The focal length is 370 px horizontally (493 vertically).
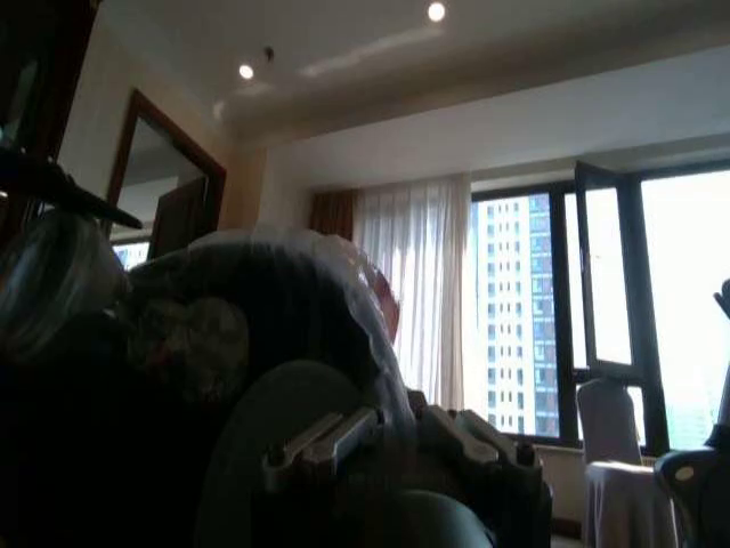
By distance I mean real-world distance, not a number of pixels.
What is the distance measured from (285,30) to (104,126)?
135.4 centimetres

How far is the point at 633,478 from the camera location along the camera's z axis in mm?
2258

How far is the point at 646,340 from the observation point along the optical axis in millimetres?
2939

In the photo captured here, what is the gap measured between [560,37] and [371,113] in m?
1.405

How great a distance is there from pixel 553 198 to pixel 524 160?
449 mm

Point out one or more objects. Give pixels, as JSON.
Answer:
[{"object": "bin", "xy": [273, 343]}]

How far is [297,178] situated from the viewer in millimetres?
3836

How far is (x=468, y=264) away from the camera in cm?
345.5

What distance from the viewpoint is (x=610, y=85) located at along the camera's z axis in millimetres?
2470

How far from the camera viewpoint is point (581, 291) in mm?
3223

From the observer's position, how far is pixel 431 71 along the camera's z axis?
2.831m

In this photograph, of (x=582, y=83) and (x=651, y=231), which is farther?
(x=651, y=231)

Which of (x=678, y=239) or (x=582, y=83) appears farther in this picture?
(x=678, y=239)

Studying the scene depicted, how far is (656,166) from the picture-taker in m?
3.201

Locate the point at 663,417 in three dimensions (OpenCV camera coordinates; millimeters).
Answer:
(2254, 767, 2800)

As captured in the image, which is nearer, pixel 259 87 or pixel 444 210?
pixel 259 87

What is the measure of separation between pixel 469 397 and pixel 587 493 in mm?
984

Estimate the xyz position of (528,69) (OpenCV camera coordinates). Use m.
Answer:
(1.132, -1.124, 2.585)
